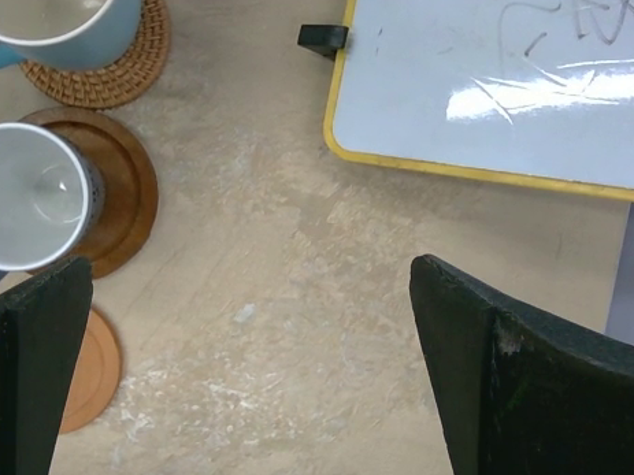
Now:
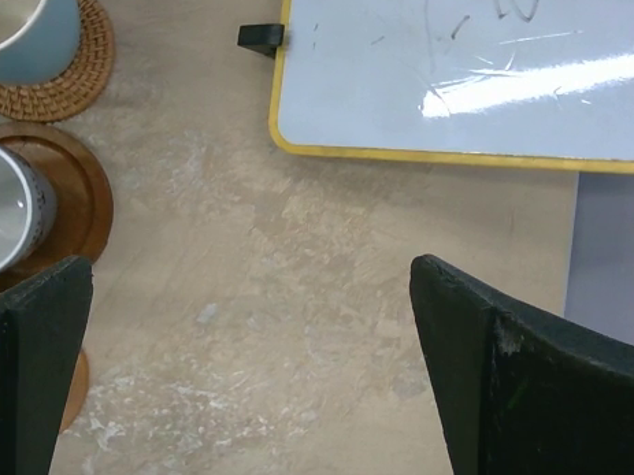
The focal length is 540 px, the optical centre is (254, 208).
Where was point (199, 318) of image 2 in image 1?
[236, 317]
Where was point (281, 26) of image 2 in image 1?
[344, 28]
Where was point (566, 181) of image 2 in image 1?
[617, 208]
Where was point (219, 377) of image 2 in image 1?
[252, 377]
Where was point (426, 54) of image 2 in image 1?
[496, 69]
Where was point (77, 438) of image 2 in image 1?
[106, 427]
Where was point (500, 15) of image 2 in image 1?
[579, 35]
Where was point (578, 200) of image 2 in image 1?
[628, 227]
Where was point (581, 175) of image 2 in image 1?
[633, 201]
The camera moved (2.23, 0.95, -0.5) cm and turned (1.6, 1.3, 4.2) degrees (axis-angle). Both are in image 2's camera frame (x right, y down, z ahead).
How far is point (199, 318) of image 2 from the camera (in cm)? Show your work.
In image 1: (236, 317)
Lens distortion: small
Corrected for the turn = (236, 317) rotated by (-1.6, -1.3, -4.2) degrees = (232, 334)
Parallax in x = 232 - 199 = 33 px
Pixels from centre = 232 - 254 = -22 px
Depth = (focal length * move right - pixels from centre * move ahead) / parallax = (540 * 2.23 - (-22) * (-0.5)) / 33 = (1204.2 - 11) / 33 = 1193.2 / 33 = 36.2 cm
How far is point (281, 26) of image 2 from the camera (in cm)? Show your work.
In image 1: (344, 28)
Lens distortion: small
Corrected for the turn = (344, 28) rotated by (-1.6, -1.3, -4.2) degrees = (318, 40)
Parallax in x = 318 - 281 = 37 px
Pixels from centre = 318 - 254 = 64 px
Depth = (focal length * move right - pixels from centre * move ahead) / parallax = (540 * 2.23 - 64 * (-0.5)) / 37 = (1204.2 - (-32)) / 37 = 1236.2 / 37 = 33.4 cm
